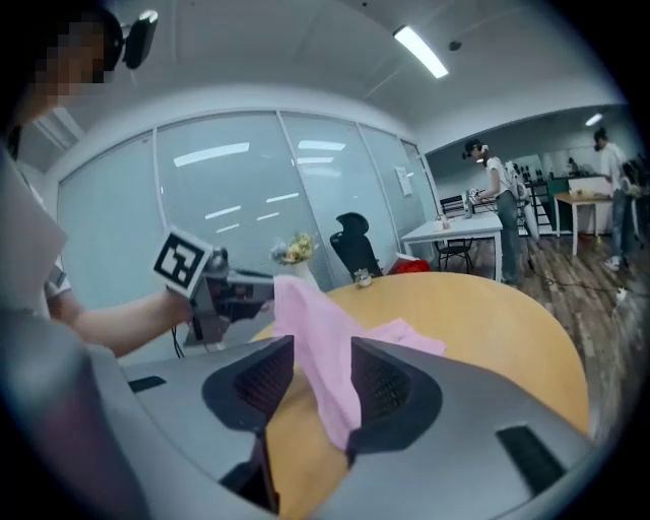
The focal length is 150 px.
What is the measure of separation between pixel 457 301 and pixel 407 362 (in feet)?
1.686

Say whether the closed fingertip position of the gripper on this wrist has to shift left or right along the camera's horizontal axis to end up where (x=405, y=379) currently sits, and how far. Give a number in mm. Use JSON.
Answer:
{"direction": "right", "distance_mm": 46}

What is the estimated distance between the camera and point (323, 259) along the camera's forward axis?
4.360ft

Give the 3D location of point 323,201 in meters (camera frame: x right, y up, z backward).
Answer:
(0.017, 0.555, -1.328)

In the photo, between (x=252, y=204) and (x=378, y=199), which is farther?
(x=378, y=199)

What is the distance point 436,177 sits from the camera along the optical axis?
9.789 ft

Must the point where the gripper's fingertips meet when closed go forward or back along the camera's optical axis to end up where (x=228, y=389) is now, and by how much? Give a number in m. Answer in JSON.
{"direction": "back", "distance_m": 0.061}

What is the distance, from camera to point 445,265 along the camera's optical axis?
79.00 inches

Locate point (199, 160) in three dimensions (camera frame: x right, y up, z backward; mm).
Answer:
(-888, 744, -815)

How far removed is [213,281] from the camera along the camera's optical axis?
0.530 feet

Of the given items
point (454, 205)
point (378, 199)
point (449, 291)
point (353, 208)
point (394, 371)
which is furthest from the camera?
point (454, 205)

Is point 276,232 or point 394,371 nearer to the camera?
point 394,371

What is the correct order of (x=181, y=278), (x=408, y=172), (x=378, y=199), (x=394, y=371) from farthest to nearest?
(x=408, y=172) > (x=378, y=199) > (x=181, y=278) > (x=394, y=371)

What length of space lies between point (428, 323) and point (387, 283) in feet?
1.164

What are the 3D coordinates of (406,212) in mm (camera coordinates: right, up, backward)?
(1265, 745, -2043)

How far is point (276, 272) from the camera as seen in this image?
1.130m

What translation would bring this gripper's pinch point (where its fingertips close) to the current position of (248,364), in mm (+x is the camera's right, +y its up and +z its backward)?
(-30, 2, 42)

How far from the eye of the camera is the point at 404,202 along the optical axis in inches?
80.04

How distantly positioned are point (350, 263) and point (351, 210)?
664mm

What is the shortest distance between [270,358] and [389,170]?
2.478 metres

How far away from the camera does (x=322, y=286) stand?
133.1 centimetres

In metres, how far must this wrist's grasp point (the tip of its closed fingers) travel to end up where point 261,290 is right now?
0.116

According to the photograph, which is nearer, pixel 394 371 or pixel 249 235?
pixel 394 371

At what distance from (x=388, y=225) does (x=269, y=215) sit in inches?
55.78

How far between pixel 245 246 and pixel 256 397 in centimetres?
109.0

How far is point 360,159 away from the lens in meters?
1.591

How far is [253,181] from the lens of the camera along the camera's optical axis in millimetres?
1024
